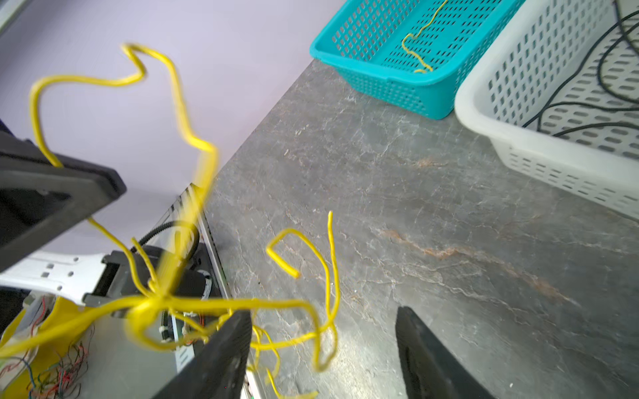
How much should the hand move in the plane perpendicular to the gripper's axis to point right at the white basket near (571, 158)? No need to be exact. Needs 16 cm right and 4 cm up to point at the white basket near (571, 158).
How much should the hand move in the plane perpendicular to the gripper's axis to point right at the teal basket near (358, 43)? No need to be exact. Needs 7 cm right and 13 cm up to point at the teal basket near (358, 43).
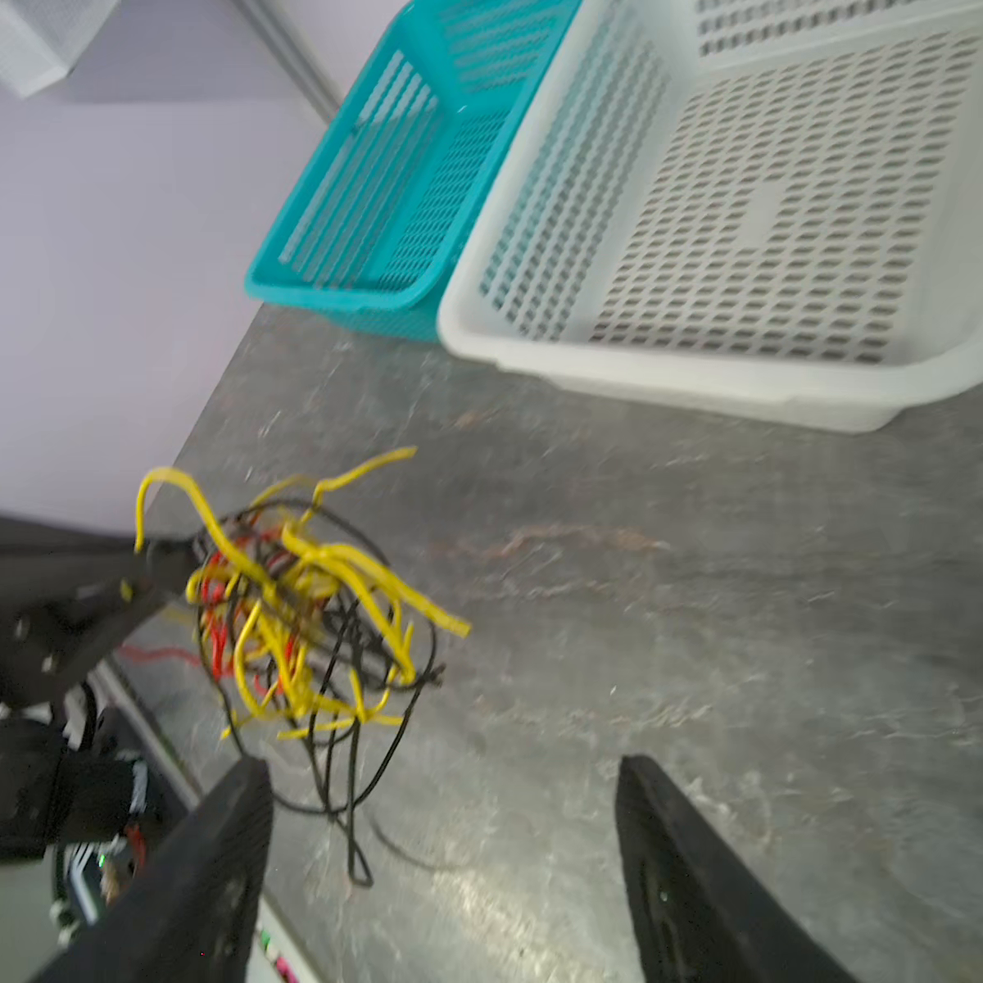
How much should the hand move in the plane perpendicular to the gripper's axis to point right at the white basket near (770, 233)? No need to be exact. Needs 21 cm right and 6 cm up to point at the white basket near (770, 233).
